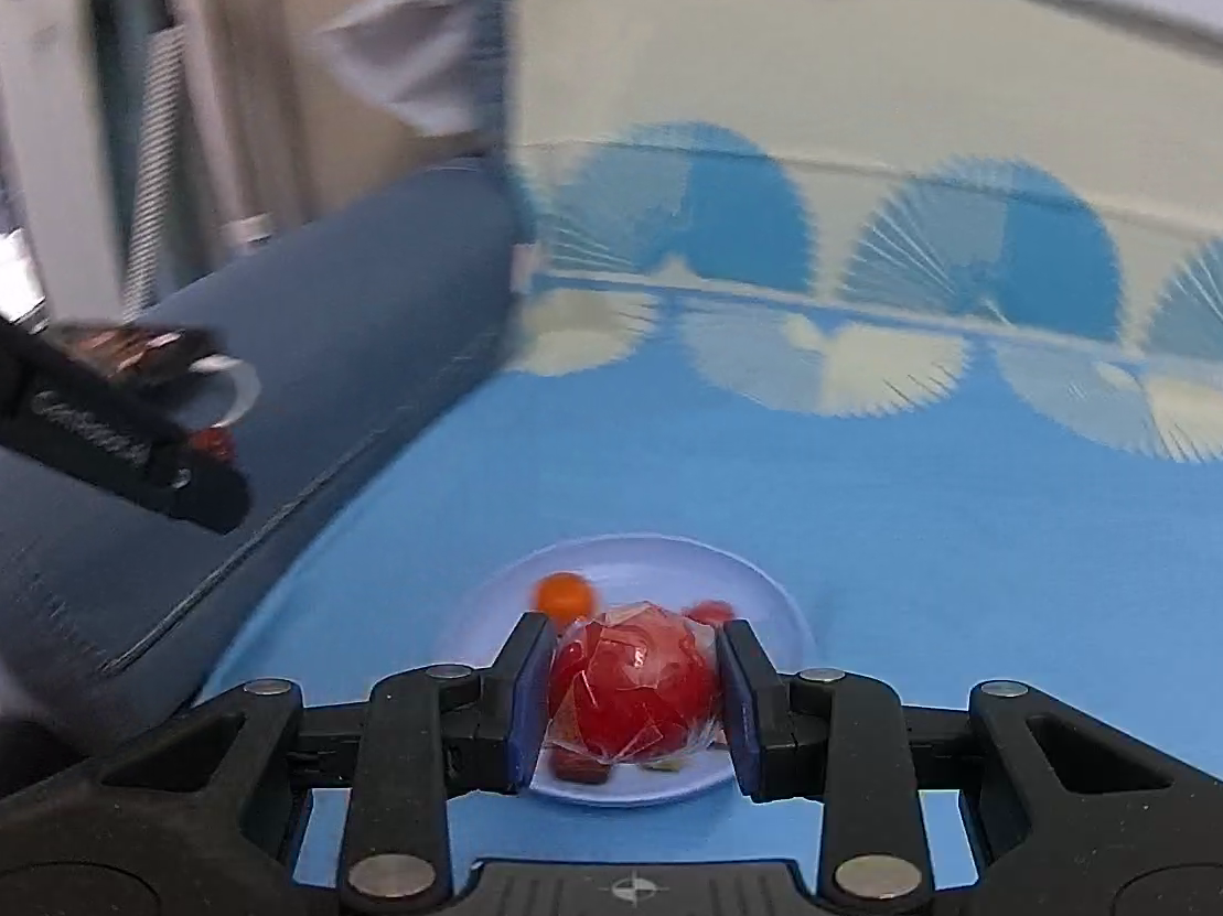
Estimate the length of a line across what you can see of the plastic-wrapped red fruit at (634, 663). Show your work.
Real span ~ 2.6 cm
Endpoints: (634, 605), (634, 762)
Span in the image = 762 - 605 = 157 px
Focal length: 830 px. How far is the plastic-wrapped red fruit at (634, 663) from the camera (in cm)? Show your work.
Distance from the camera = focal length * real span / span in the image = 830 * 2.6 / 157 = 13.7 cm
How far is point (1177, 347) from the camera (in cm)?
67.1
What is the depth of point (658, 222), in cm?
79.8
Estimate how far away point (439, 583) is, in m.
0.52
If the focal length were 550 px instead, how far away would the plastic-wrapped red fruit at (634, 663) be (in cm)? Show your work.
Distance from the camera = focal length * real span / span in the image = 550 * 2.6 / 157 = 9.1 cm
